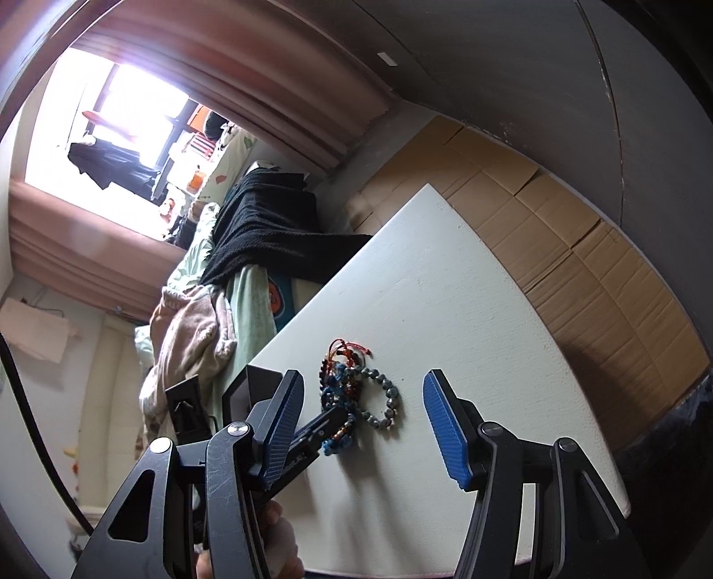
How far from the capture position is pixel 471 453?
0.206 feet

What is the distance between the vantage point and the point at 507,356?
6.75 inches

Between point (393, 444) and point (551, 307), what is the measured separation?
1.686 feet

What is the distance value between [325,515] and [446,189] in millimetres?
942

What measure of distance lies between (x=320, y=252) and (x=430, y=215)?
644mm

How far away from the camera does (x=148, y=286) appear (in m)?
1.685

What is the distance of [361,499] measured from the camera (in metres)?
0.215

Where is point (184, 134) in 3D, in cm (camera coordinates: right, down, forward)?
(-157.2, -153.9, 171.7)

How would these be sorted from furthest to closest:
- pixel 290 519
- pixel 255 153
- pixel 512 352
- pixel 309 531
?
pixel 255 153, pixel 290 519, pixel 309 531, pixel 512 352

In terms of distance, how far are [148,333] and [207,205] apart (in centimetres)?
76.9

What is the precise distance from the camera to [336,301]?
0.340 meters

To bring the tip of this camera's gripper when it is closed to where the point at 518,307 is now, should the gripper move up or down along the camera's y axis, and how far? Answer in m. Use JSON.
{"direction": "up", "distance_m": 0.036}

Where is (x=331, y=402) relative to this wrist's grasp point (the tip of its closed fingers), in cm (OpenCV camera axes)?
(-3.0, 5.9, 13.2)

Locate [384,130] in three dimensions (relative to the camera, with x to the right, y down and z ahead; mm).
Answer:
(130, -967, 1279)

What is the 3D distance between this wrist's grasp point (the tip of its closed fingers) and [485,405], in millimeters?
104

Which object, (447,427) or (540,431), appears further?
(540,431)

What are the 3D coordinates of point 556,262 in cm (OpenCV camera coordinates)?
(46.5, -10.6, 52.6)

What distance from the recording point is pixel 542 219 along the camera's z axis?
1.885ft

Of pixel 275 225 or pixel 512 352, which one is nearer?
pixel 512 352

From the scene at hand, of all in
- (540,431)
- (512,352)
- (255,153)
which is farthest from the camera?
(255,153)

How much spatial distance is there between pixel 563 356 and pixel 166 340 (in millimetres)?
848

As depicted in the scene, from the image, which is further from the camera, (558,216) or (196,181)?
(196,181)

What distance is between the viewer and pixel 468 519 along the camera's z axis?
14.5cm

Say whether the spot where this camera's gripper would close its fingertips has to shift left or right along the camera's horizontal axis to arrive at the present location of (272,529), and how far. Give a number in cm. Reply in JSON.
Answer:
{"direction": "left", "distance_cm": 7.1}

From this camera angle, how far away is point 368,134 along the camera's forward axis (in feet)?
4.480

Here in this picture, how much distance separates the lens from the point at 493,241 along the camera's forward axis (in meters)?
0.674

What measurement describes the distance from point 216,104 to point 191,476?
61.23 inches
